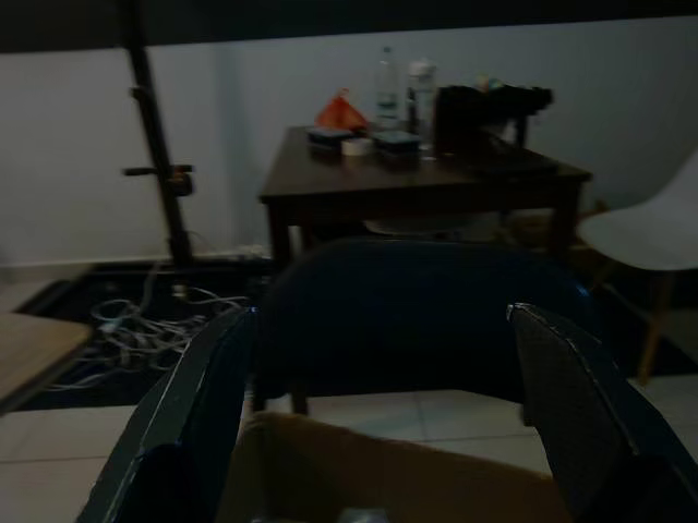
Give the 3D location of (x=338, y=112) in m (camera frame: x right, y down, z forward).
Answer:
(-0.024, -0.513, 1.577)

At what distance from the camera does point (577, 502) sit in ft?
0.266

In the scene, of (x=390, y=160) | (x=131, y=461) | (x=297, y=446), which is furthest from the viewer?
(x=390, y=160)

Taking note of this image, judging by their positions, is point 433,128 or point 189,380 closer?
point 189,380

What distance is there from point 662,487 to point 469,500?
0.459 m

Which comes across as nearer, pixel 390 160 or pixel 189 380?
pixel 189 380

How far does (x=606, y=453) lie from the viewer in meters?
0.071

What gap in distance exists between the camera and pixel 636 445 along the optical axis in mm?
66

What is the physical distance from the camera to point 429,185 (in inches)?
36.18

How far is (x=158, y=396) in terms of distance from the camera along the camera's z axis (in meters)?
0.074

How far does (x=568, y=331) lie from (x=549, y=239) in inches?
39.95

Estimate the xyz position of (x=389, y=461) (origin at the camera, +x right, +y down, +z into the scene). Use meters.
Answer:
(0.047, 0.216, 0.479)

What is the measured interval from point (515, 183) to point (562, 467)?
91.9cm

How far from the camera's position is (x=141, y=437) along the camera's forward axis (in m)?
0.067

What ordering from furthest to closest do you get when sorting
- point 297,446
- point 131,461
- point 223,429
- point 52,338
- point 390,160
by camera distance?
point 390,160
point 297,446
point 52,338
point 223,429
point 131,461

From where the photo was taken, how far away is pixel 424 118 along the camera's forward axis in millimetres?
1212

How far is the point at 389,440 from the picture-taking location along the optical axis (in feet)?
1.560

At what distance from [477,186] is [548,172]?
164mm

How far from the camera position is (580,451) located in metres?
0.079

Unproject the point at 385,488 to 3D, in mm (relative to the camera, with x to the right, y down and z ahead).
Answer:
(44, 251, 491)

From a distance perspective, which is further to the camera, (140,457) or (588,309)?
(588,309)

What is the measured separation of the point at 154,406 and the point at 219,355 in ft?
0.048

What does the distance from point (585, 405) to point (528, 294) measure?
477 millimetres
